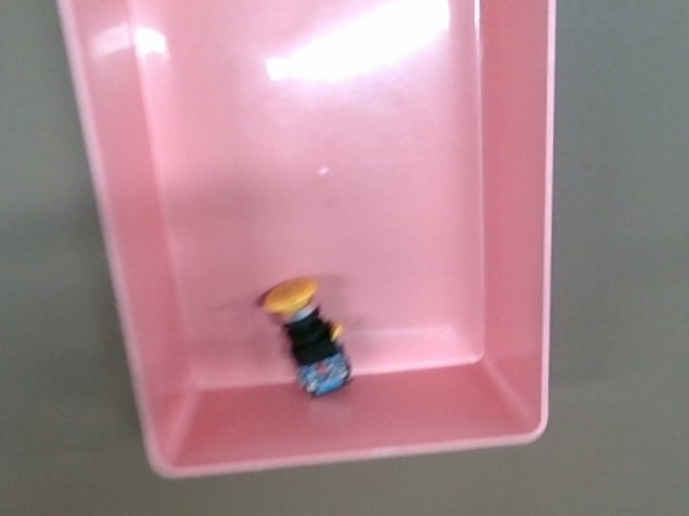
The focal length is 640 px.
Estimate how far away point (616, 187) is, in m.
0.434
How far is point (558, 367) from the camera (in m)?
0.478
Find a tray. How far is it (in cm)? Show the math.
Position in the image: (516, 159)
Edge pixels: (97, 196), (550, 196)
Size in the image = 550 - 97 = 453 px
Actual size ≈ 24.3 cm
Depth = focal length * actual size / size in the image = 640 * 24.3 / 453 = 34.3 cm
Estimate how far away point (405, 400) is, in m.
0.436
